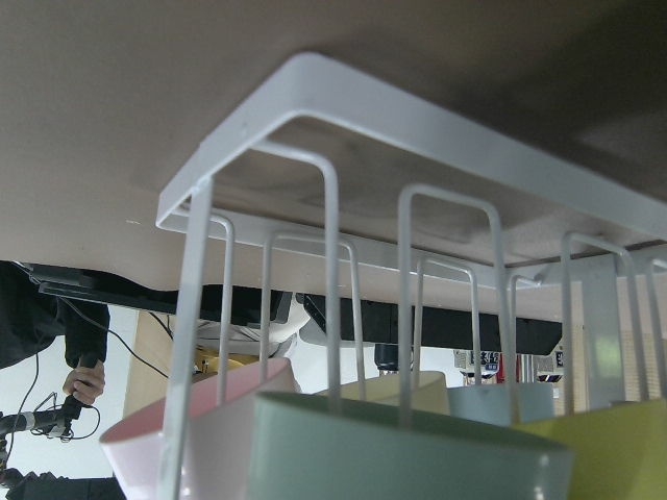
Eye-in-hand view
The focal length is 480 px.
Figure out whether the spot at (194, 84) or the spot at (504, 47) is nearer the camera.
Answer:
spot at (504, 47)
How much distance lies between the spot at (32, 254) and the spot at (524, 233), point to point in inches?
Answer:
13.8
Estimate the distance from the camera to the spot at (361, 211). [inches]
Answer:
8.4
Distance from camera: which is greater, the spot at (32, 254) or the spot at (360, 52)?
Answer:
spot at (32, 254)
